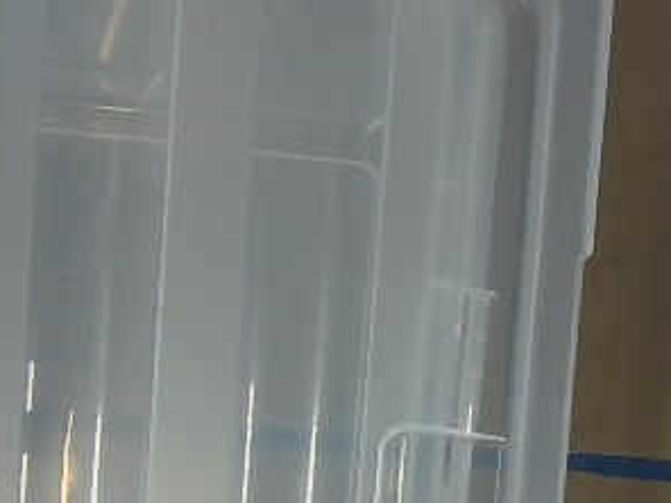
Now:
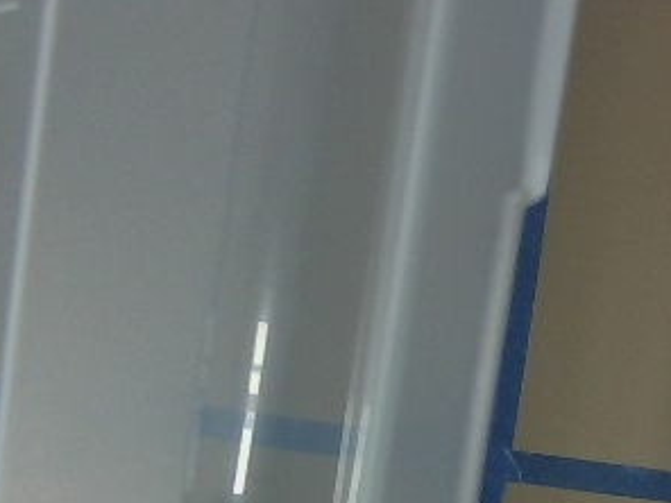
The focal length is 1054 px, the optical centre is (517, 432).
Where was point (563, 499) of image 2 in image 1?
out of view
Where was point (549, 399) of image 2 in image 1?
out of view
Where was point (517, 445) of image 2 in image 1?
out of view
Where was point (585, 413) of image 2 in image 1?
out of view
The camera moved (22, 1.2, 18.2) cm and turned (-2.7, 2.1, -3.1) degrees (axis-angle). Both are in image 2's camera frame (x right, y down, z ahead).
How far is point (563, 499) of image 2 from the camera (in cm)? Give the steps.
Match in image 1: out of view, so can't triangulate
Depth by eye ≈ 32.7 cm
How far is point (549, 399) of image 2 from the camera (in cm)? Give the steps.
Match in image 1: out of view, so can't triangulate
Depth by eye ≈ 32.3 cm
